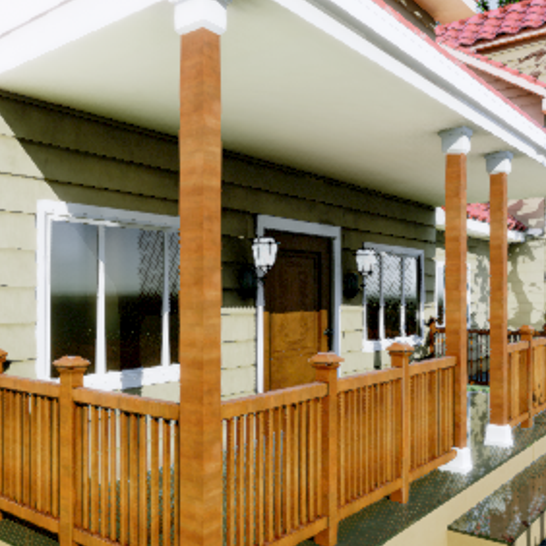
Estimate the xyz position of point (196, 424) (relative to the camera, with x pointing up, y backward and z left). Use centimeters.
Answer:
(-66, -267, 34)

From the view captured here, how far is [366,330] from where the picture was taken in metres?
8.46

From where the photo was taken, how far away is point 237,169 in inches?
238

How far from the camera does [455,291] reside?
216 inches

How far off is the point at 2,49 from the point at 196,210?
188cm

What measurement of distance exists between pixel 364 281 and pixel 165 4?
5800 mm

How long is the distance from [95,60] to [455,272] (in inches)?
134

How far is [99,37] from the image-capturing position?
318cm

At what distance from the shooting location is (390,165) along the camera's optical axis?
22.8ft

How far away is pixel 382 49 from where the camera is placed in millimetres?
3931

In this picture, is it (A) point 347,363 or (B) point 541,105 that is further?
(B) point 541,105

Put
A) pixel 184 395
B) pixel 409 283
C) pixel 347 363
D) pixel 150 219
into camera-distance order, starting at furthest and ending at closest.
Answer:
pixel 409 283 → pixel 347 363 → pixel 150 219 → pixel 184 395

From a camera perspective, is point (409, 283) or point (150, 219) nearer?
point (150, 219)

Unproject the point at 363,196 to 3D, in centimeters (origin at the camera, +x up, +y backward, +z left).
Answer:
(95, -831, -105)

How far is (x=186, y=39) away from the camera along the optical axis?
2.75 m

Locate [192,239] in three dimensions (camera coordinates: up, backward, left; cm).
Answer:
(15, -271, 37)

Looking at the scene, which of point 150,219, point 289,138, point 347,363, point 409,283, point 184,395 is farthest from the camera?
point 409,283

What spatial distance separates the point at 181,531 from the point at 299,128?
3495mm

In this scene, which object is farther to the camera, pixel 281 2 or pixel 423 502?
pixel 423 502

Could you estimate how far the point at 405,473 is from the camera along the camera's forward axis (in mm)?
4532

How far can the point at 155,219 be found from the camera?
16.6 ft

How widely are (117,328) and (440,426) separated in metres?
2.64

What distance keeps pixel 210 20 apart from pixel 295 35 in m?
0.76
